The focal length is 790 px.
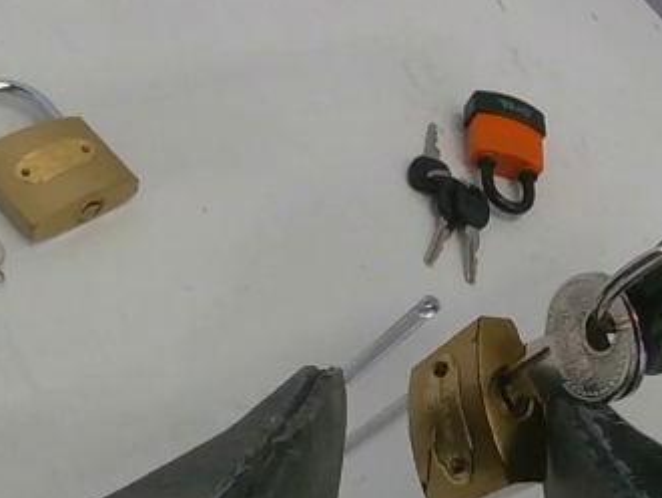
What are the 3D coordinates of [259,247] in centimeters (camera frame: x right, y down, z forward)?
(-3.0, 0.0, 35.1)

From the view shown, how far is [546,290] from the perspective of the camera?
15.47 inches

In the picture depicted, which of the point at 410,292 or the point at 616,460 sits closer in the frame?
the point at 616,460

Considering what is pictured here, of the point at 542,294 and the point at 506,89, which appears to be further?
the point at 506,89

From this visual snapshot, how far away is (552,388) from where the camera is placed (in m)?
0.124

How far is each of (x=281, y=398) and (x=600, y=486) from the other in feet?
0.179

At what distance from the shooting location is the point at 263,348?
0.322 meters

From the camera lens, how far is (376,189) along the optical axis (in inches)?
15.55

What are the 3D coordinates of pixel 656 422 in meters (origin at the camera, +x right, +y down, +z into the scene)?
(0.159, 0.085, 0.365)

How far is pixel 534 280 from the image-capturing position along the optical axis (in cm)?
39.4

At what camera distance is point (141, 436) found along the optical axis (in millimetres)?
286

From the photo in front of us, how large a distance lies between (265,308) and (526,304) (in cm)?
13.3

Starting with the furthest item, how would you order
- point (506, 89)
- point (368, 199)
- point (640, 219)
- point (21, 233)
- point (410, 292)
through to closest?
point (506, 89) > point (640, 219) > point (368, 199) > point (410, 292) > point (21, 233)

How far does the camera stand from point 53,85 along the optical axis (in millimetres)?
367

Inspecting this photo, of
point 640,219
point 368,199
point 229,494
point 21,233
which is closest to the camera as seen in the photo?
point 229,494

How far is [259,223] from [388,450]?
11.6 centimetres

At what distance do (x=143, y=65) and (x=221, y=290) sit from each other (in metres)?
0.127

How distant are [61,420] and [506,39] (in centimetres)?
36.9

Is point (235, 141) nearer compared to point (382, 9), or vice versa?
point (235, 141)

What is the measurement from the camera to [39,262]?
0.314m

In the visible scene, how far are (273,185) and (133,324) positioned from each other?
3.90 inches

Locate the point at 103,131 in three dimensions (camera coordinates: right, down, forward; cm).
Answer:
(-9.8, -5.1, 36.1)

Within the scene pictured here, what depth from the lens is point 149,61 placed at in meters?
0.395
